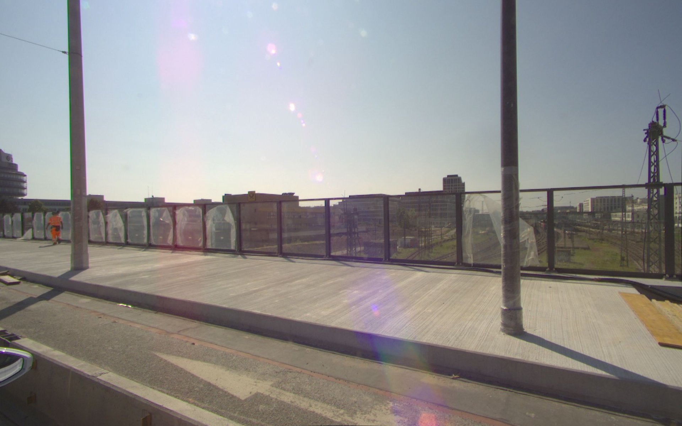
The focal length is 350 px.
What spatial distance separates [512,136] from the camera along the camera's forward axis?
4.06 m

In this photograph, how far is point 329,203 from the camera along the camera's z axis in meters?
10.9

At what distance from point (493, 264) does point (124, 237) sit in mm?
17047

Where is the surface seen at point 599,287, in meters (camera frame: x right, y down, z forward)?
(4.70, 1.19, 6.35)

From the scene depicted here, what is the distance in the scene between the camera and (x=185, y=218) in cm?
1480

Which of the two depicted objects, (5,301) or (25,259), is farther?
(25,259)

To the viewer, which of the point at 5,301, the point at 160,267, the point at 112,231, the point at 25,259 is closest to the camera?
the point at 5,301

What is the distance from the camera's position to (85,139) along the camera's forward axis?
396 inches

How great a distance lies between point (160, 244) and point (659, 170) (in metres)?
22.3

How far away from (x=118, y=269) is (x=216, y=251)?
384cm

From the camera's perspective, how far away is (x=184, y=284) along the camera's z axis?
24.1 feet

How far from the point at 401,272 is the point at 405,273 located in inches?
13.6

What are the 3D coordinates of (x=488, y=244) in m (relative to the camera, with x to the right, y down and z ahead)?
(3.58, 0.58, 8.50)

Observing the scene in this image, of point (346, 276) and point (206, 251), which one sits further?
point (206, 251)

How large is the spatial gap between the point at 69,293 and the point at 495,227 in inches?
395

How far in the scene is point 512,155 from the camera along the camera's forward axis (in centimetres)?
407

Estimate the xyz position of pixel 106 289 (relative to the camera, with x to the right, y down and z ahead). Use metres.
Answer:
(-5.07, 1.46, 7.51)

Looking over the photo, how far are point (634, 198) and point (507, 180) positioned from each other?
5.00 m

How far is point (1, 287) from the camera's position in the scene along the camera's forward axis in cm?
822

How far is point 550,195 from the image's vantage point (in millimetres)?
7751

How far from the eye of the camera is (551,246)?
7747mm

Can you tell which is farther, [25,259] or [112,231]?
[112,231]

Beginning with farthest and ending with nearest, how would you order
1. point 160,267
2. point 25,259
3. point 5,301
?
point 25,259 → point 160,267 → point 5,301
